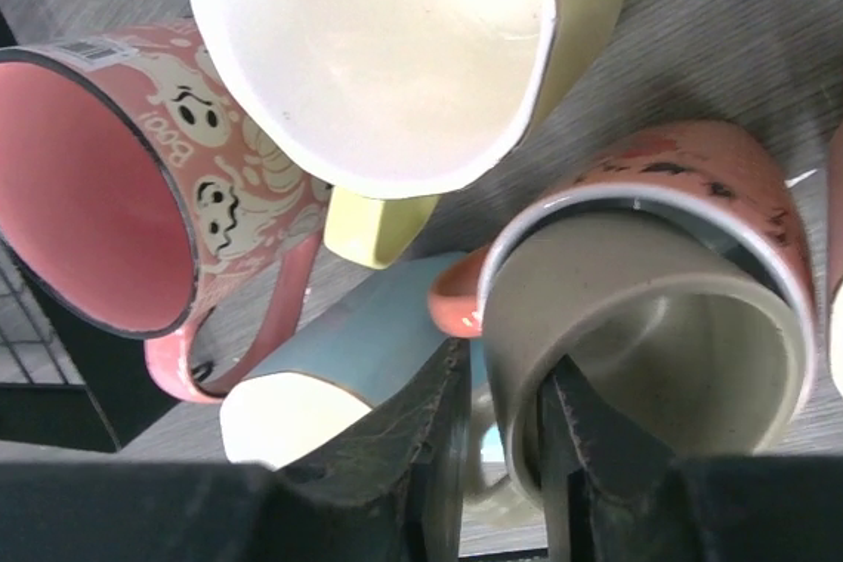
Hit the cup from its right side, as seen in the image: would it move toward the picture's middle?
yes
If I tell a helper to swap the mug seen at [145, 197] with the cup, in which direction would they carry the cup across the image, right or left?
left
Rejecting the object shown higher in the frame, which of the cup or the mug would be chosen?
the cup
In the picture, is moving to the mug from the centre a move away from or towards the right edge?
away from
